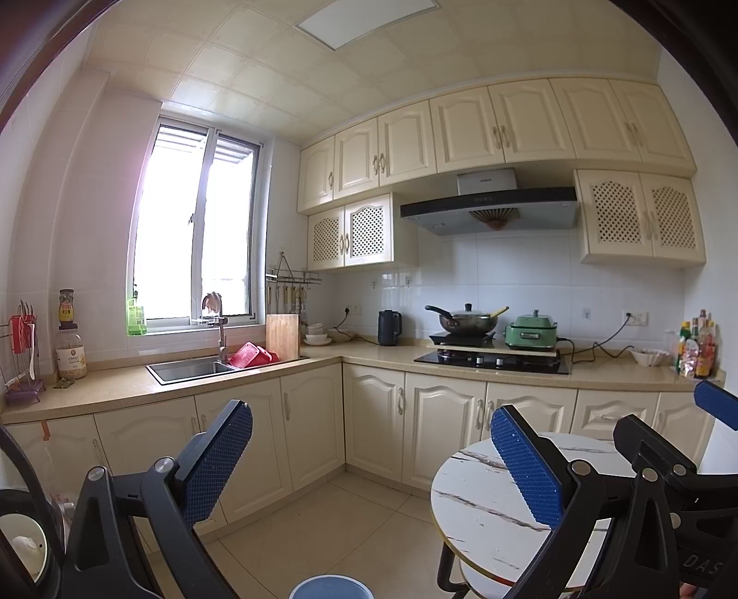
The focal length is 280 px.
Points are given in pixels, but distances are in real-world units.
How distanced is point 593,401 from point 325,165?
242.2 cm

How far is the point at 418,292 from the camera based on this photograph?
2.16m

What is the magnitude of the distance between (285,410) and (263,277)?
103.2 centimetres

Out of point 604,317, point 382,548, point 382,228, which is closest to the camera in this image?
point 382,548

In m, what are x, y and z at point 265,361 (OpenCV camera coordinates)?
(-0.564, 0.225, 1.529)

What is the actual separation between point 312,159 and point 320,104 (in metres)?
0.58

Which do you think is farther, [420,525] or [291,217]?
[291,217]

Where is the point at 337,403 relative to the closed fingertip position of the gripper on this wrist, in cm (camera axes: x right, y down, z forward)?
(-19.0, 47.5, 161.2)

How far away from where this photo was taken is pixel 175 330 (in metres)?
1.46

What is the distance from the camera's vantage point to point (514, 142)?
1319 mm

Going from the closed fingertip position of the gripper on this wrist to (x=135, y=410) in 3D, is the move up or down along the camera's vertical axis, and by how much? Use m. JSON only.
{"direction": "down", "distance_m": 0.288}

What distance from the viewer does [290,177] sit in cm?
216.6

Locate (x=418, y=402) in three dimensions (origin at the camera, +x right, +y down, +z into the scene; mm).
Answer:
(266, 450, 1555)

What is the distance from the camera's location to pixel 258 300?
202.1cm

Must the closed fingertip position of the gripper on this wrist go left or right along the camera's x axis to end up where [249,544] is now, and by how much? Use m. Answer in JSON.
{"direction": "left", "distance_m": 0.543}

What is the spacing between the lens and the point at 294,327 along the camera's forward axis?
176.7cm

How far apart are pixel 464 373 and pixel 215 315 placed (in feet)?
4.72

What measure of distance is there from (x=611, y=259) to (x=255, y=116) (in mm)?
2637

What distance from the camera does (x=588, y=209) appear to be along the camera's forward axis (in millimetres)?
1200

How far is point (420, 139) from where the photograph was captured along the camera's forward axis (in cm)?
167.2

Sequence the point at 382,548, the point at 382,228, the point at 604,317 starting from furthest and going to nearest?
the point at 382,228
the point at 604,317
the point at 382,548

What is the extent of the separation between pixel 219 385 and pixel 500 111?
2116 mm

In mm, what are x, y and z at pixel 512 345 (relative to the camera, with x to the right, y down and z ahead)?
(737, 133, 1392)

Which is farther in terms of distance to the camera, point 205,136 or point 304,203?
point 304,203

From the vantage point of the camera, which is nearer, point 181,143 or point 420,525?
point 420,525

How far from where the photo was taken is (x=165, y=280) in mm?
1464

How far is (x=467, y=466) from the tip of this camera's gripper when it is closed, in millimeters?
526
